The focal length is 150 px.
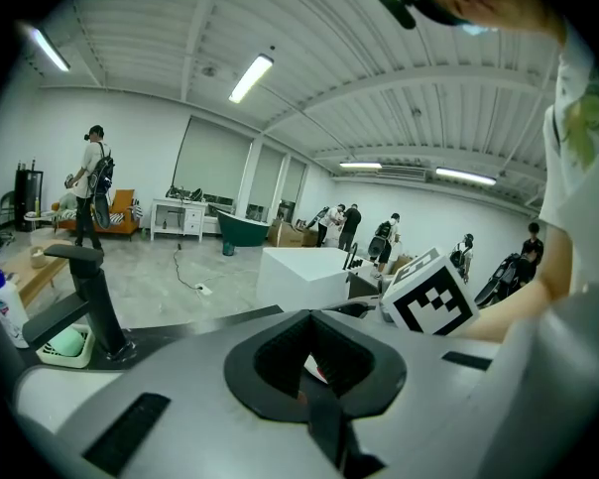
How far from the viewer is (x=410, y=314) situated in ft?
0.32

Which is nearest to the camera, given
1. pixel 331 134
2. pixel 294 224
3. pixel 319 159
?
pixel 331 134

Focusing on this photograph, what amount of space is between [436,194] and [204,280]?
5.10 meters

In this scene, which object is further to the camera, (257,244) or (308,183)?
(308,183)

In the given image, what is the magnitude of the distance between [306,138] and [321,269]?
346.0cm

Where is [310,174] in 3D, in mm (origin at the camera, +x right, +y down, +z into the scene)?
(340, -2013, 4350)

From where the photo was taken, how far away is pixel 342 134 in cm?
278.9

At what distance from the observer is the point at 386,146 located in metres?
2.60

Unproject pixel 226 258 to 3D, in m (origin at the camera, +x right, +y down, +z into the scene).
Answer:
(-1.216, 0.314, 2.355)

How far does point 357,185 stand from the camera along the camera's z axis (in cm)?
439.2

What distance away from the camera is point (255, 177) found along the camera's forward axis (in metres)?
3.62

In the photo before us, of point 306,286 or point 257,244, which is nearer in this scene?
point 306,286

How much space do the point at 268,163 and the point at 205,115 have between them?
189.9 cm

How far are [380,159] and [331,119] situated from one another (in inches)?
69.45

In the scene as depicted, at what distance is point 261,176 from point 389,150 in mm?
3115

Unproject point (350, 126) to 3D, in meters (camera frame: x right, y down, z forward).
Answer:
(0.979, -2.219, 2.412)

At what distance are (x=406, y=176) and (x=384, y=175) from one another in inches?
23.31

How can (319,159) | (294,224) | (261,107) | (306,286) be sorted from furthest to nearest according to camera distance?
(294,224) → (319,159) → (261,107) → (306,286)

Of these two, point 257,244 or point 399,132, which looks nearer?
point 399,132

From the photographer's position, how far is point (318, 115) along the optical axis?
233.8 cm

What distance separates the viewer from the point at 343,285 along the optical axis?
147.8 cm

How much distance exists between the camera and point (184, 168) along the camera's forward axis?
2582 mm

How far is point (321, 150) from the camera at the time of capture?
385.1cm
